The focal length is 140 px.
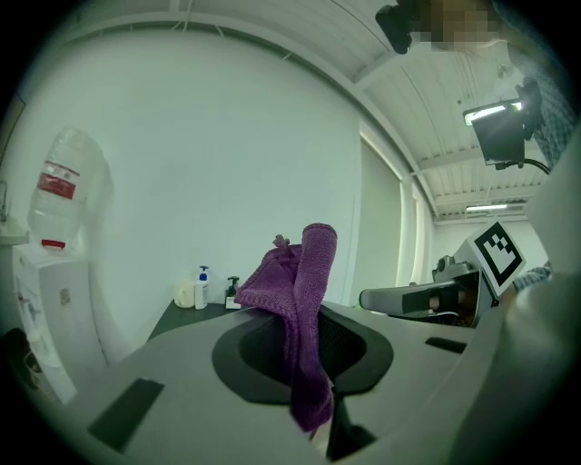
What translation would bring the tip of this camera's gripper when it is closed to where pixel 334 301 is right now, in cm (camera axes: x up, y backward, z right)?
(-45.2, -80.5, 29.8)

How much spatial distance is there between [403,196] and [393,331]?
2.870 metres

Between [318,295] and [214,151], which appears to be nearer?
[318,295]

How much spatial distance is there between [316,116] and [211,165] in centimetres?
88.0

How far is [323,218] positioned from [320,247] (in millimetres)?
800

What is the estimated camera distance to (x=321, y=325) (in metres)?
0.079

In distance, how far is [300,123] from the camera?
0.798 metres

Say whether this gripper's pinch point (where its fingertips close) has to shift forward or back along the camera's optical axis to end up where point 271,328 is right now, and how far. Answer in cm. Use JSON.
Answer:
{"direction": "back", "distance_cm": 3.7}

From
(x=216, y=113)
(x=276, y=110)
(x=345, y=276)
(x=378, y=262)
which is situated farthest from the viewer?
(x=378, y=262)

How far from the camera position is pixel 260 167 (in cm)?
66.9

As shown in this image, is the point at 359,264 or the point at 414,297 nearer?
the point at 414,297

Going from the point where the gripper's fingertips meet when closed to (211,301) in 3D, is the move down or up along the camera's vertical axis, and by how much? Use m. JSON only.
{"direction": "down", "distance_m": 0.266}

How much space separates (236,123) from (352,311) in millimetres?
895

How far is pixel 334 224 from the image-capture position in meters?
0.915

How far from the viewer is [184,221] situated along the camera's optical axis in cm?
50.2

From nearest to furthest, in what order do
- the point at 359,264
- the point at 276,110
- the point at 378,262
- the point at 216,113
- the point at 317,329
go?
the point at 317,329
the point at 216,113
the point at 276,110
the point at 359,264
the point at 378,262

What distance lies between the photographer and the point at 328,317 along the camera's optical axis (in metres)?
0.073

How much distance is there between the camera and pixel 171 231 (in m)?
0.472

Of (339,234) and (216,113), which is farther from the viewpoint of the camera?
(339,234)

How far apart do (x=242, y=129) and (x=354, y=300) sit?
1.687m

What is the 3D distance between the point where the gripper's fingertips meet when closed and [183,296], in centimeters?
56.9

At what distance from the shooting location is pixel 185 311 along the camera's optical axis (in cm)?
40.1

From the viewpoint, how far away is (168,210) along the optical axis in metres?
0.465

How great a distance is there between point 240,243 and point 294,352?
59.5 centimetres

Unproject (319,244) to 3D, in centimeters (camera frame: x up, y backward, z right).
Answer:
(-0.9, -9.8, 1.9)

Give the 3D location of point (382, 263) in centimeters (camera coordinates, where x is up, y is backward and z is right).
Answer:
(-40.5, -158.0, 117.4)

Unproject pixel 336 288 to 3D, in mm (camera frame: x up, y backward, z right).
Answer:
(-401, -923, 315)
